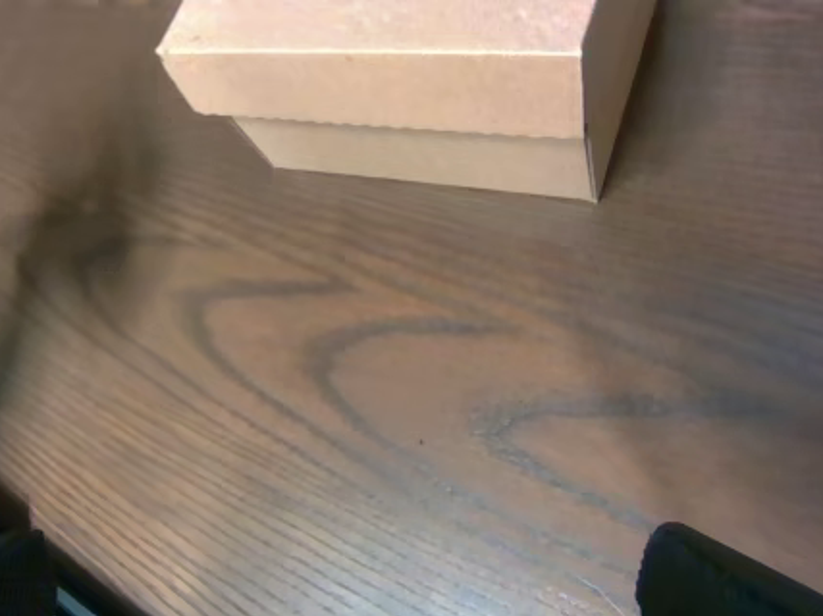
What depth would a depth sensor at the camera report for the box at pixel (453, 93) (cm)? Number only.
24.0

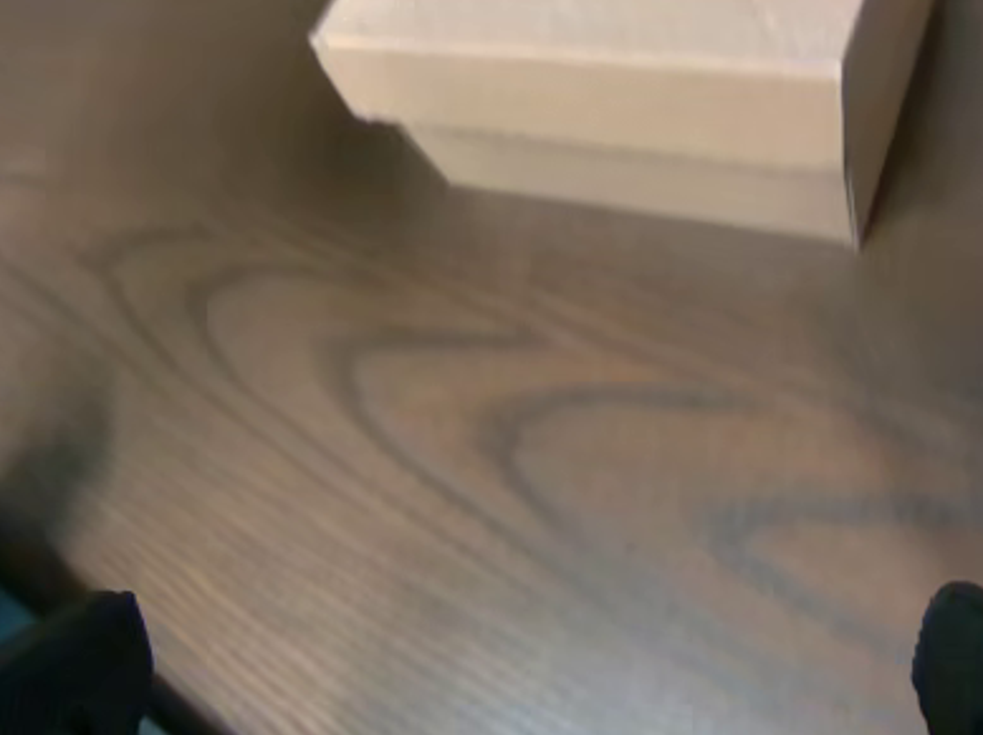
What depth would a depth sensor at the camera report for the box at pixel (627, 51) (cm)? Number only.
24.6

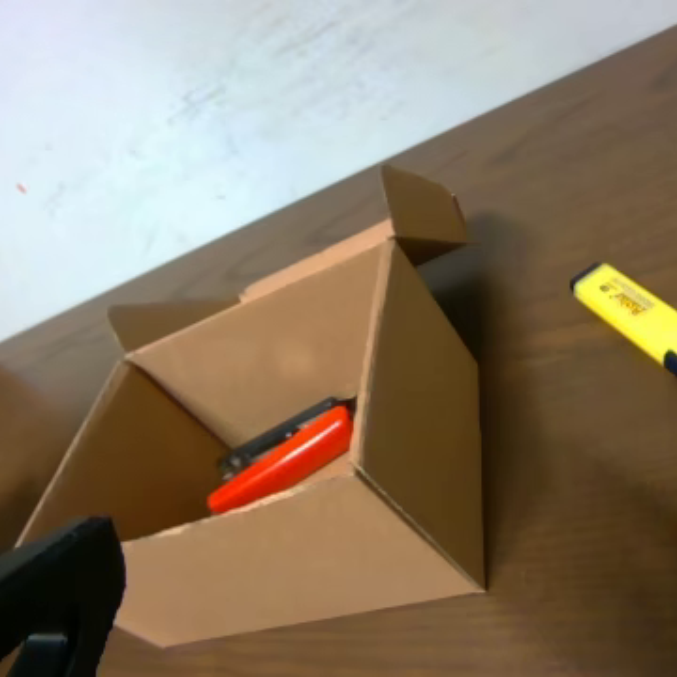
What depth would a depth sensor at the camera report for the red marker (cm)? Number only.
34.7

